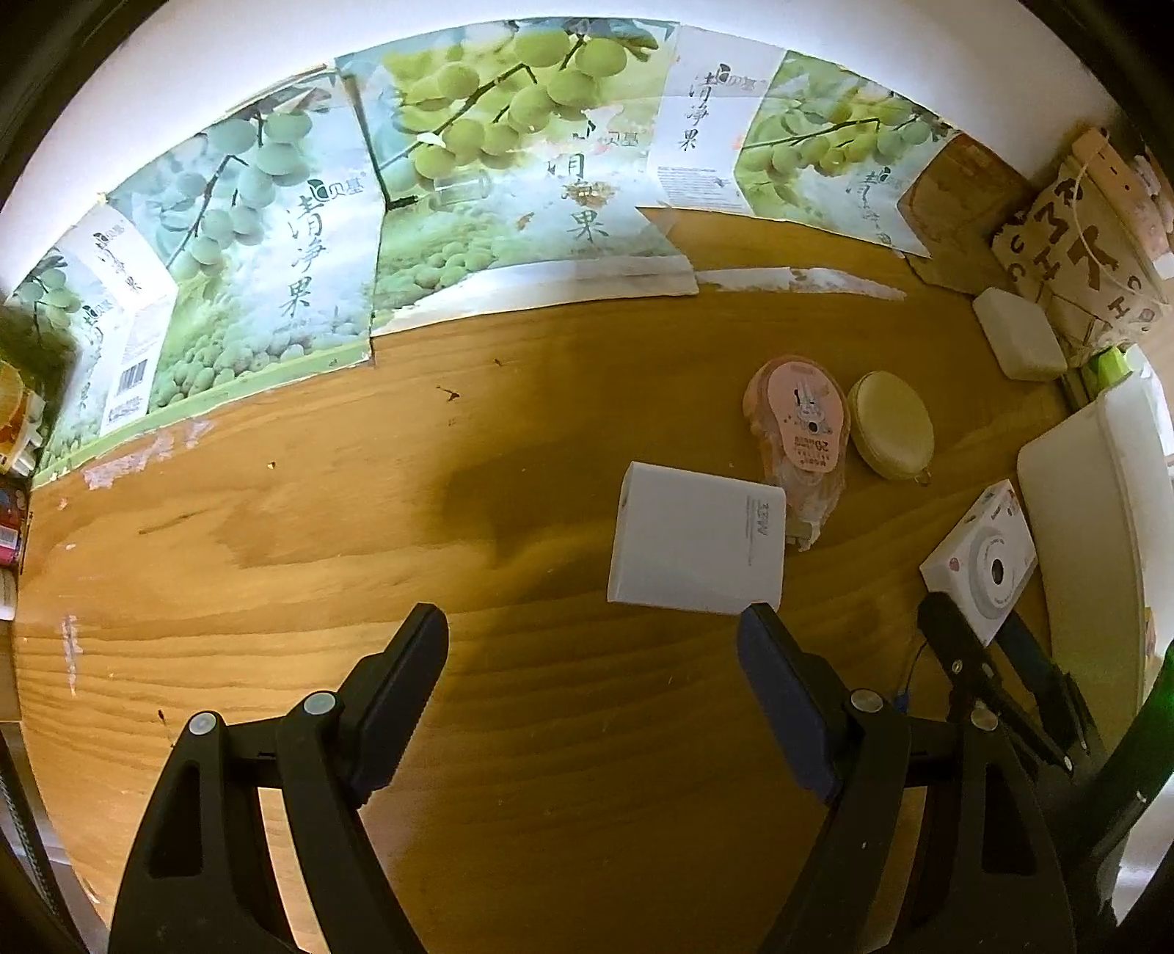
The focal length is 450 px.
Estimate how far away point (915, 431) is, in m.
0.17
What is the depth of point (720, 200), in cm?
21.7
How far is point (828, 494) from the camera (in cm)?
15.9
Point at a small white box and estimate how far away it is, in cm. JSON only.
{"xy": [698, 541], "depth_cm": 13.7}
